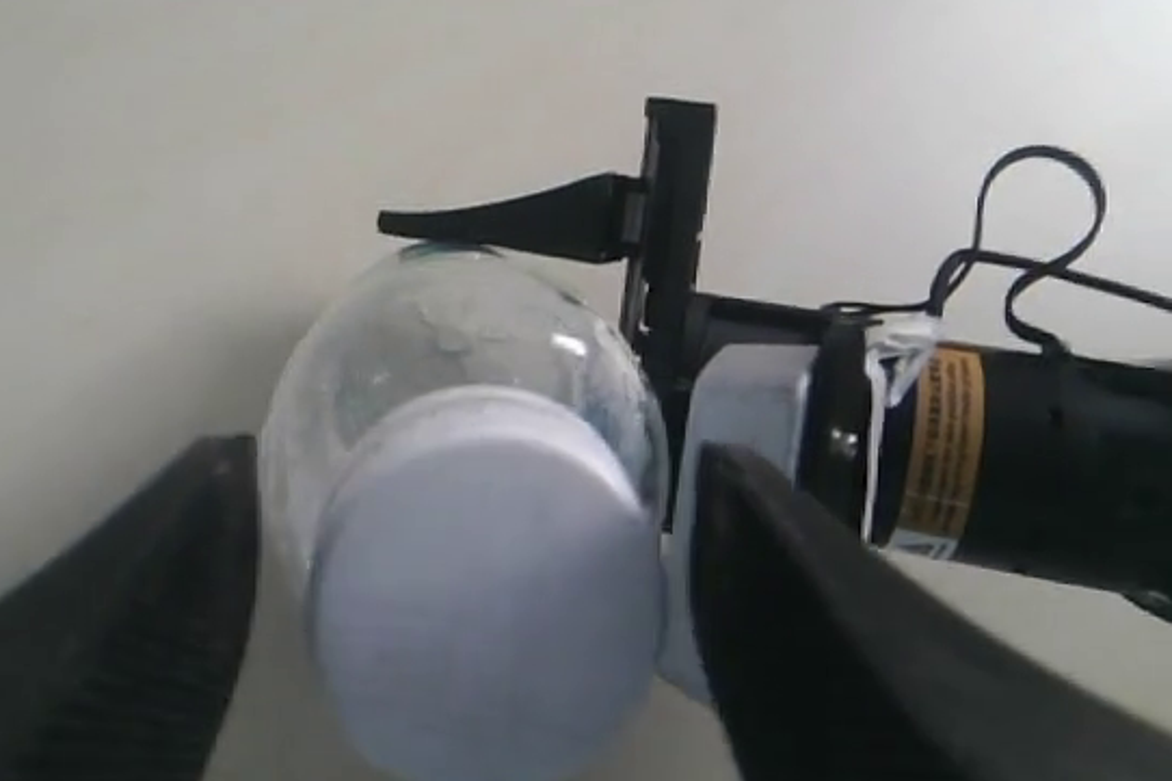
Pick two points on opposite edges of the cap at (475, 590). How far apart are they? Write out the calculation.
Physical size: about 3.4 cm
Endpoints: (315, 561), (659, 624)
Size in the image = sqrt((659 - 315)^2 + (624 - 561)^2) = 350 px
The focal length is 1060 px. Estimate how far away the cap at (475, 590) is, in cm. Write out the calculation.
Distance from the camera = focal length * physical size / size in the image = 1060 * 3.4 / 350 = 10.3 cm
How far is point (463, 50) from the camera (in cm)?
38.1
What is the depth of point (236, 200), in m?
0.348
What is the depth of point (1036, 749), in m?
0.064
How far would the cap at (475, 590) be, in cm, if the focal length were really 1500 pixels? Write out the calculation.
Distance from the camera = focal length * physical size / size in the image = 1500 * 3.4 / 350 = 14.6 cm
